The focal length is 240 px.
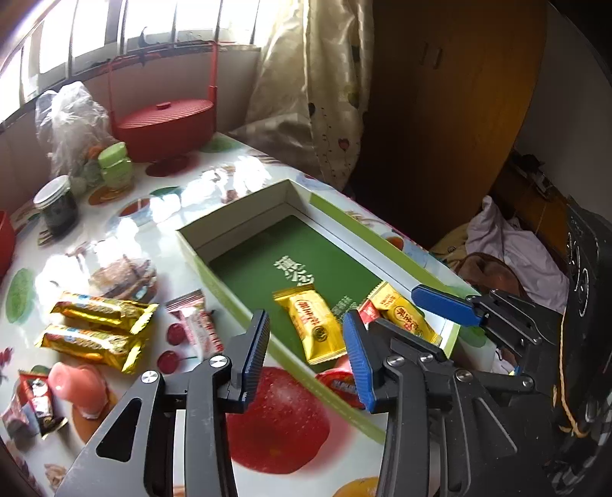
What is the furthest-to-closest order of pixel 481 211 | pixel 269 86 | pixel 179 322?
1. pixel 481 211
2. pixel 269 86
3. pixel 179 322

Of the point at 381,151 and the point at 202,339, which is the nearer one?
the point at 202,339

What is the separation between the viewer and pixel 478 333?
20.8cm

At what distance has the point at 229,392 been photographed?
0.221 feet

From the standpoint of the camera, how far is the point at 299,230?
264 millimetres

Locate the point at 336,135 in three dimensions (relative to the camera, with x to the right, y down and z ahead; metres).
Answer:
(0.093, -0.356, 0.621)

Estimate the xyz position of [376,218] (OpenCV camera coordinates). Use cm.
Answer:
(9.9, -5.2, 30.6)

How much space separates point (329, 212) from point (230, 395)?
219mm

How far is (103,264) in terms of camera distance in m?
0.188

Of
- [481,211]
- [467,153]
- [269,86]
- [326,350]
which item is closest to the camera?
[326,350]

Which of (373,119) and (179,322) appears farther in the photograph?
(373,119)

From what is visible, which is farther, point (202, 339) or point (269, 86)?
point (269, 86)

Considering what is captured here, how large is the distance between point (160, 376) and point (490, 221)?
1.014 metres

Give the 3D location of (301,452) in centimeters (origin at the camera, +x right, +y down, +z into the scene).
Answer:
(-0.2, 13.7, 12.3)

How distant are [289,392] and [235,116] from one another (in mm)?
758

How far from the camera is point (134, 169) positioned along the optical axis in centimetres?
31.5

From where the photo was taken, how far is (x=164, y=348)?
155 mm

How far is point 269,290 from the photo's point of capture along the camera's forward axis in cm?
20.7

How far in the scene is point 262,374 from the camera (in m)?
0.159

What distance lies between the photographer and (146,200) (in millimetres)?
266

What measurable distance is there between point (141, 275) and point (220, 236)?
0.094 metres

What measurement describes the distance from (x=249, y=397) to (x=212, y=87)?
0.547 metres

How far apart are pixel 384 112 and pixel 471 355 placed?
0.850m
